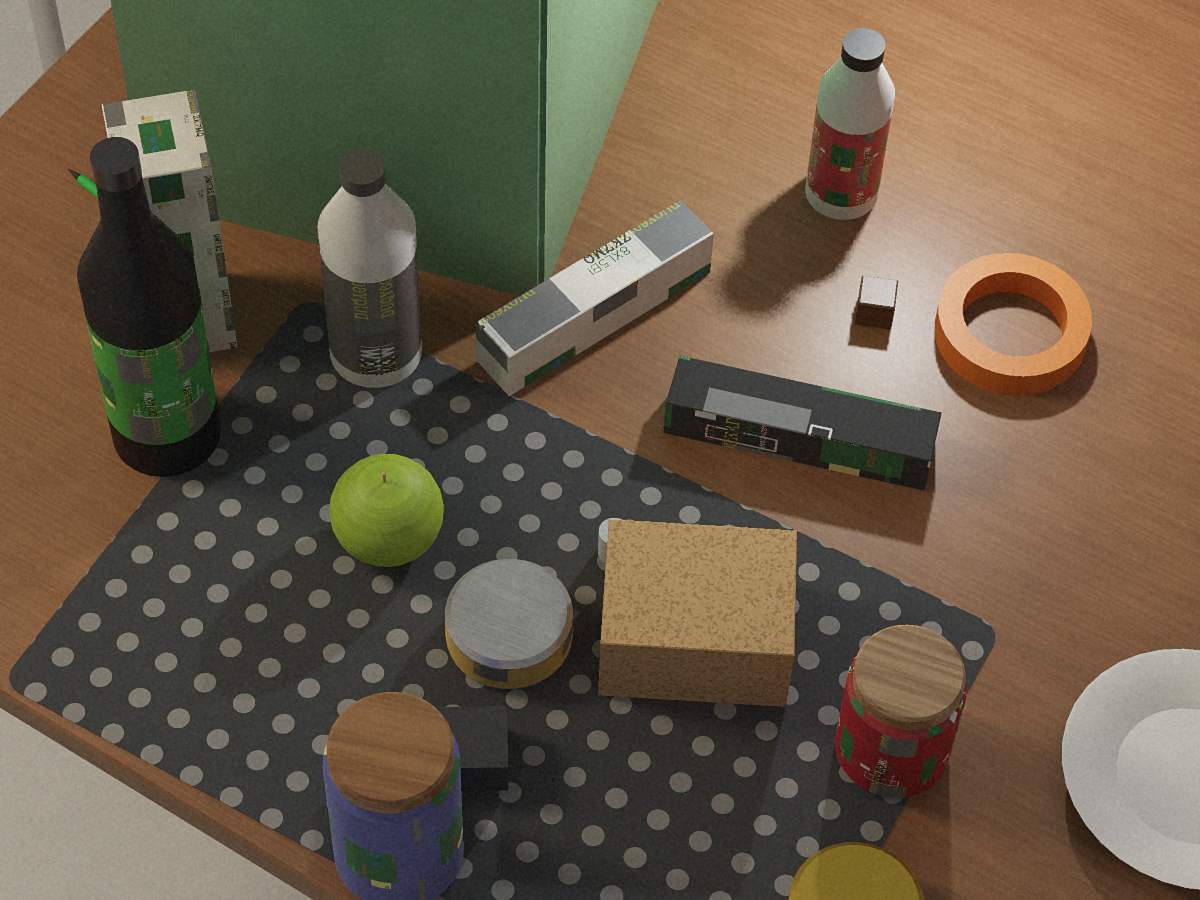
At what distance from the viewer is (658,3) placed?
217.8cm

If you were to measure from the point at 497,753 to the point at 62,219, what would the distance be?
567 millimetres

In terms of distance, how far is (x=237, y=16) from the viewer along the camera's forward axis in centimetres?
184.9

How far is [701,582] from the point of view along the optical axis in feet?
5.90

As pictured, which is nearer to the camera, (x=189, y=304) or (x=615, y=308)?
(x=189, y=304)

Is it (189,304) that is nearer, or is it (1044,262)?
(189,304)

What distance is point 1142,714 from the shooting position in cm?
182.4

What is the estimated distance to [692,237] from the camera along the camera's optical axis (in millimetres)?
1985

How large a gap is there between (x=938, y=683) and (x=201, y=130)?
606mm

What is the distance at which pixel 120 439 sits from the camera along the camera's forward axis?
189.6 centimetres

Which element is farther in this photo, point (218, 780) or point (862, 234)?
point (862, 234)

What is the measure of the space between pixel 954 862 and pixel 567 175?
1.869ft

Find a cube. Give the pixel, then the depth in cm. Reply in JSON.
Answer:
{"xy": [876, 302], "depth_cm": 198.3}

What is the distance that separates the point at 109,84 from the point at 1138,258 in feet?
2.60

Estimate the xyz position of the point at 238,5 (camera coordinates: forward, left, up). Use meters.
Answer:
(1.839, 0.242, 0.297)

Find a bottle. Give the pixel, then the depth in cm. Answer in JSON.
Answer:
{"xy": [146, 325], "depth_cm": 177.1}

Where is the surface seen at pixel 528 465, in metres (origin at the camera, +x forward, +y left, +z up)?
(1.929, 0.050, -0.011)

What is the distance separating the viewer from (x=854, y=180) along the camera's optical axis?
6.633 feet

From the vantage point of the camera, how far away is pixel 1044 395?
1.97m
